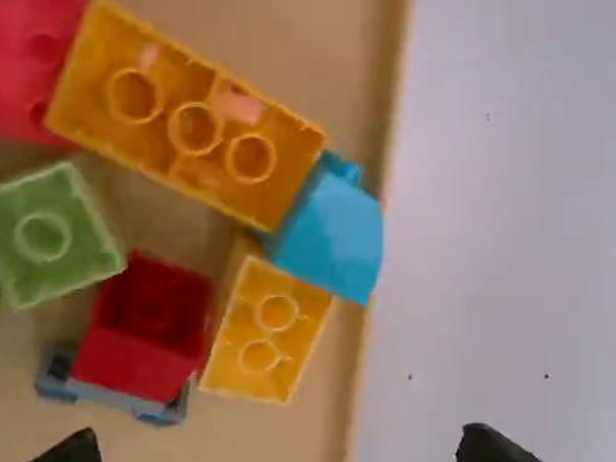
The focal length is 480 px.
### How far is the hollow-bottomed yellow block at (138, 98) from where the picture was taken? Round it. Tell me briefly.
The z-distance from the camera to the hollow-bottomed yellow block at (138, 98) is 12 cm.

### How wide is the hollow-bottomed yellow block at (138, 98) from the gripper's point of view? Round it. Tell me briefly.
To grasp the hollow-bottomed yellow block at (138, 98), the gripper must open about 3 cm.

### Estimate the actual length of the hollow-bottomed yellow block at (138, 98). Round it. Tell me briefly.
The length of the hollow-bottomed yellow block at (138, 98) is about 6 cm.

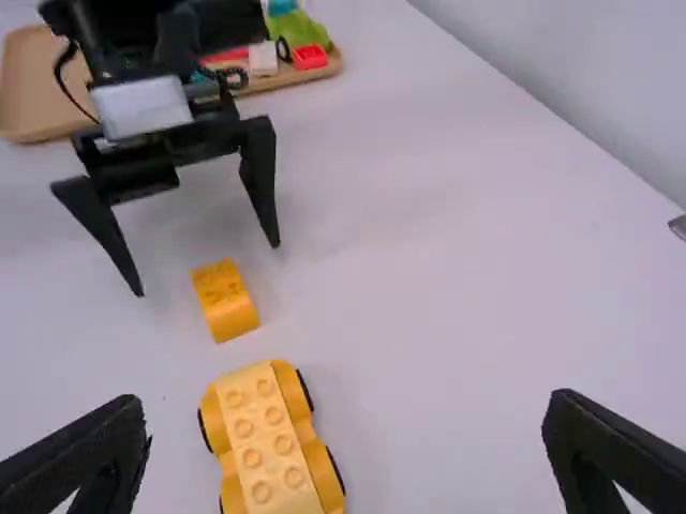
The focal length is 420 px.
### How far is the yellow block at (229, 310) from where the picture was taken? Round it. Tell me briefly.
The z-distance from the camera to the yellow block at (229, 310) is 28 cm.

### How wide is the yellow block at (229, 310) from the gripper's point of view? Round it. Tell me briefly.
To grasp the yellow block at (229, 310), the gripper must open about 3 cm.

